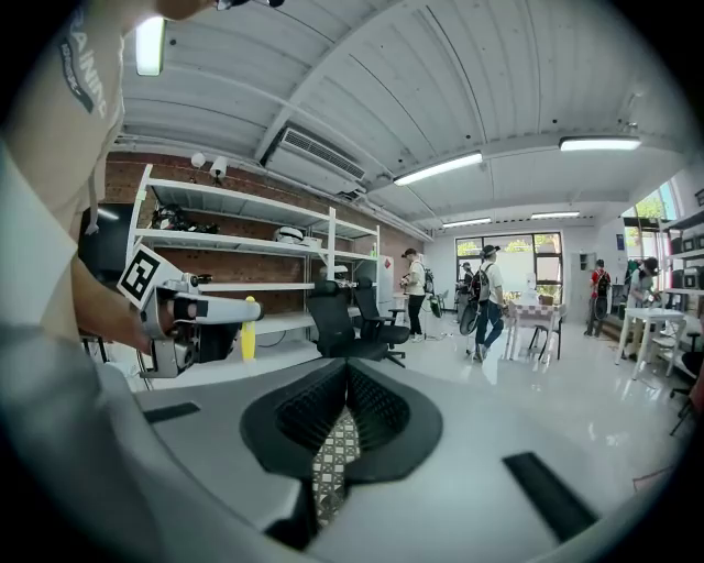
### So how far away from us is the point at (350, 261) in this picture, in metres? A rough figure will do. Tell me briefly.
3.1 m, roughly.

### Is it the point at (229, 222) or the point at (436, 195) that's farther from the camera? Tell me briefly.
The point at (436, 195), I'd say.

### What depth would a depth sensor at the camera report for the point at (293, 315), in metres? A rough figure will do. Tell me briefly.
Depth: 2.1 m.

### Out of the point at (325, 151) and the point at (394, 232), which is closer in? Tell me briefly.
That would be the point at (325, 151).

### Estimate the camera's range to the point at (279, 161). Use metres. A rough figure will do. Tell me briefly.
Around 1.8 m.

